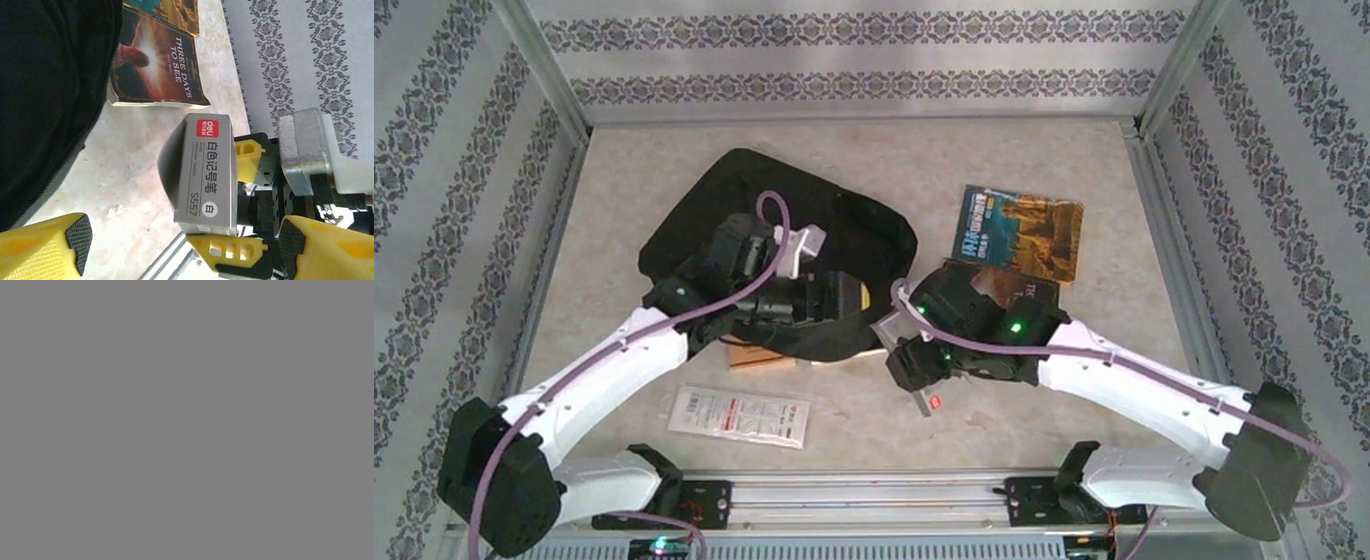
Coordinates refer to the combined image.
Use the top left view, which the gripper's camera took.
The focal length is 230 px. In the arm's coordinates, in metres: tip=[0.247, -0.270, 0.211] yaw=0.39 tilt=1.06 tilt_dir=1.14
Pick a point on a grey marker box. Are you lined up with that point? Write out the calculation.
Grey marker box: pixel (207, 169)
Going straight down, the gripper lands at: (17, 201)
Gap right in the image ≈ 0.050 m
Gap up in the image ≈ 0.026 m
Image right, in the arm's axes = (cos(yaw), sin(yaw)) = (cos(0.39), sin(0.39)) = (0.925, 0.380)
Image up, in the arm's axes = (-sin(yaw), cos(yaw)) = (-0.380, 0.925)
Move = gap right × image right + gap up × image up = 0.050 × (0.925, 0.380) + 0.026 × (-0.380, 0.925) = (0.036, 0.043) m
Goal = tip + move = (0.247, -0.270) + (0.036, 0.043) = (0.283, -0.227) m
Length of the move = √(0.036² + 0.043²) = 0.056 m
Lined up (within 0.02 m)? 0.056 ≥ 0.02, so no
